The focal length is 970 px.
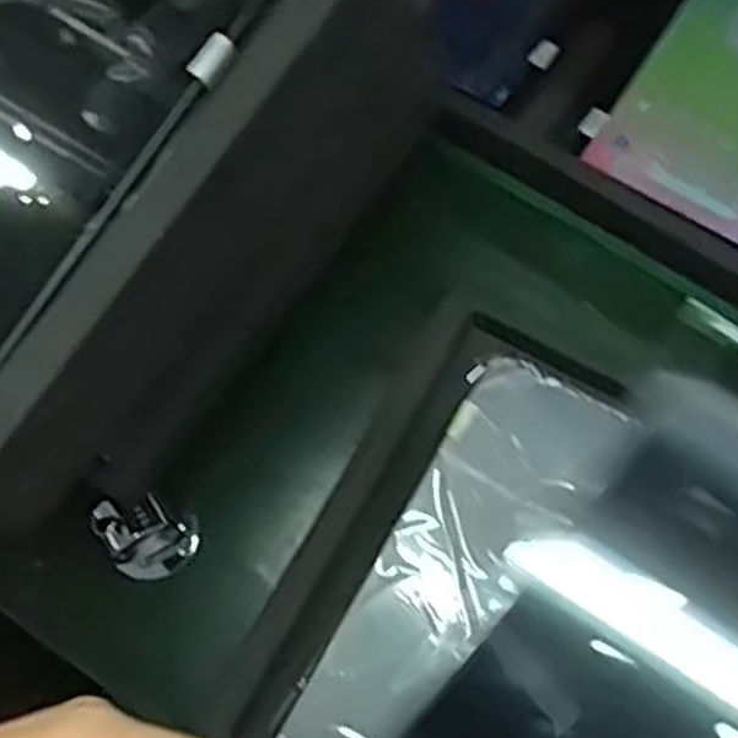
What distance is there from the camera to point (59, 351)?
372 mm

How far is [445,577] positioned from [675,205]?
0.916 feet

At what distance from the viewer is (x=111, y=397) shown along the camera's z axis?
16.51 inches

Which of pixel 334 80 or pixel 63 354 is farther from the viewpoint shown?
pixel 334 80

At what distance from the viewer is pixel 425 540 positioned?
56.4 cm

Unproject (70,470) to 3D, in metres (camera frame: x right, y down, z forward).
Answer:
(-0.130, 0.045, 0.430)

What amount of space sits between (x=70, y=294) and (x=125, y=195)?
4.6 cm

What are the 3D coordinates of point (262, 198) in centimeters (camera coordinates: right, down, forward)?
(-4.7, -7.6, 44.4)

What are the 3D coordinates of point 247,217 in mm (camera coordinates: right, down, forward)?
(-53, -66, 440)

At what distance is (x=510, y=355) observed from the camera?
58.4 cm

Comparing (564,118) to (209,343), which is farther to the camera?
(564,118)

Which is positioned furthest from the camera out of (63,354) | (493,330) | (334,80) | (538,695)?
(493,330)

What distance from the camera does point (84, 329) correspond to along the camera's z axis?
0.373 meters

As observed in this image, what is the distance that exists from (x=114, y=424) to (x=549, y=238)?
0.297 meters

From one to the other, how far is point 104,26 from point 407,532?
0.306m

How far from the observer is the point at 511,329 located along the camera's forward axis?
0.586 m

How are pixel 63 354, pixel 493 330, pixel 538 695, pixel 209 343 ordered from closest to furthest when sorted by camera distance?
pixel 63 354
pixel 209 343
pixel 538 695
pixel 493 330

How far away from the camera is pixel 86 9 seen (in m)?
0.427

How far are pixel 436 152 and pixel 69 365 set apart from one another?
0.287m

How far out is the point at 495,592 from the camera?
0.556 metres

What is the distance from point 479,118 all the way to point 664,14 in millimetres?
178

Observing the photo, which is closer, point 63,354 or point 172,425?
point 63,354

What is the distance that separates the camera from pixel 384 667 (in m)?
0.554
